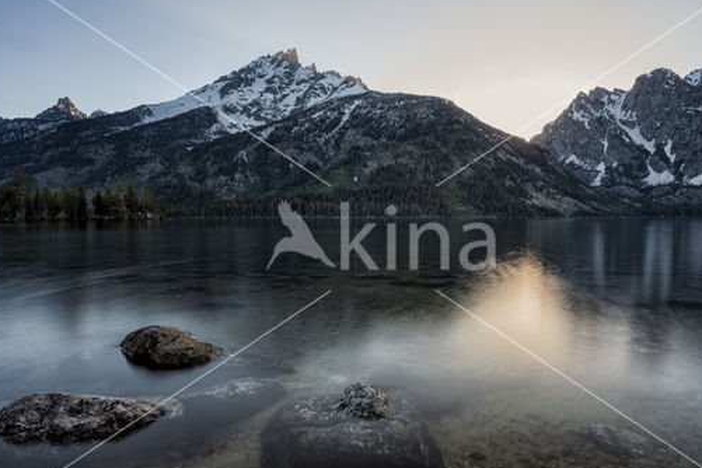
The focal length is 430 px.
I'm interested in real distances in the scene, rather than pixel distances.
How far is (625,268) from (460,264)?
21337mm

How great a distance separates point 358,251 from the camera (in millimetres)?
76345

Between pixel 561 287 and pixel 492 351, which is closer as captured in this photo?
pixel 492 351

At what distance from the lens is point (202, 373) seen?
62.0ft

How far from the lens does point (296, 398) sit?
52.3ft

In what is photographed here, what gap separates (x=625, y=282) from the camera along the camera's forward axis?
4223 centimetres

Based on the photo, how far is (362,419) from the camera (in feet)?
45.7

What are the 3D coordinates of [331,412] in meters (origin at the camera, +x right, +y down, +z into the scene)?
(-0.63, 6.07, 14.44)

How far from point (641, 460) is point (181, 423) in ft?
45.3

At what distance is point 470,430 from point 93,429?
37.9ft

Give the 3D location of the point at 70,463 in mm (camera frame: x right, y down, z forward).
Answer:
(-7486, 6184, 12017)

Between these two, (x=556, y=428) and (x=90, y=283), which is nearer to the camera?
(x=556, y=428)

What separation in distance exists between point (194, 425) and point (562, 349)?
1779cm

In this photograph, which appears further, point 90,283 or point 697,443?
point 90,283

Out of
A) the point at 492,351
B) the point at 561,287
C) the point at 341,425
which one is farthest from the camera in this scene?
the point at 561,287

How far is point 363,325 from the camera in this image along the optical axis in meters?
26.9

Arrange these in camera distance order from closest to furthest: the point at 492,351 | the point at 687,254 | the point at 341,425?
the point at 341,425 < the point at 492,351 < the point at 687,254

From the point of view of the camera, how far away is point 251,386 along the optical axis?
1720 centimetres

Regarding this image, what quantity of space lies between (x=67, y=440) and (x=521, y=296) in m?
32.6

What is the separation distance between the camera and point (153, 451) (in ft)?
40.8

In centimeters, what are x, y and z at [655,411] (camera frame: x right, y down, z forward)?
(1068, 625, 1408)

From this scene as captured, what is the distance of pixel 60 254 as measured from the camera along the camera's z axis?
67565mm

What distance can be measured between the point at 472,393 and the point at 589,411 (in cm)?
409
